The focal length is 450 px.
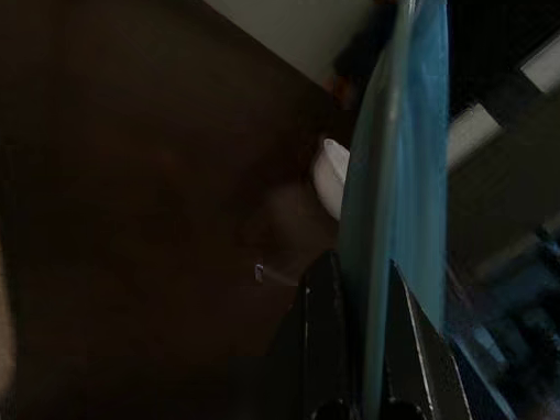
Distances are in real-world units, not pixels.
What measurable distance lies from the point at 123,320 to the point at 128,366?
0.024 meters

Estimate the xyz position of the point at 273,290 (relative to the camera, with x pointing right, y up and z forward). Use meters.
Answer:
(-0.004, -0.063, 0.348)

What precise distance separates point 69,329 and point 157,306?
0.179 feet

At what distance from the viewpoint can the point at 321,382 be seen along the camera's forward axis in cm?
6.8

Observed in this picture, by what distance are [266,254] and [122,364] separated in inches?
7.19

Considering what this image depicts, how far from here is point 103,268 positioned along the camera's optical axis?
236mm

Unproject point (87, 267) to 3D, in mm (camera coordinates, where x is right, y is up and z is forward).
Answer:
(-97, -29, 229)

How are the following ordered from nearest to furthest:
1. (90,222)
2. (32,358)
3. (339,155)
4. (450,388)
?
(450,388), (32,358), (90,222), (339,155)

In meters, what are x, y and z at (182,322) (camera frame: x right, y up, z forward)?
(-0.054, -0.063, 0.254)

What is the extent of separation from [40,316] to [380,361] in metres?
0.171

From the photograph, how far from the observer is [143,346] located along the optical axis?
0.224 m

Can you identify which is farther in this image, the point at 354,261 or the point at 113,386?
the point at 113,386

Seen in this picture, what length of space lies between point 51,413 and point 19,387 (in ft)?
0.051

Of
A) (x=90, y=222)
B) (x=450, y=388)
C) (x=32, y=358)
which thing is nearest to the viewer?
(x=450, y=388)

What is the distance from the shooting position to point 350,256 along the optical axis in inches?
3.44

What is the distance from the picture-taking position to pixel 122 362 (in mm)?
210

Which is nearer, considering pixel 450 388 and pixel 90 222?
pixel 450 388

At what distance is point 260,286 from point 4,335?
195mm

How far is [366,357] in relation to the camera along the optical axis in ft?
0.235

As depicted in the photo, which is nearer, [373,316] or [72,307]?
[373,316]

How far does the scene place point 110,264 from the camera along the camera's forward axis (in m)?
0.241

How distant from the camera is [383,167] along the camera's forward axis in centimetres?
7.9

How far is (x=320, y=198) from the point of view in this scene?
54.3cm
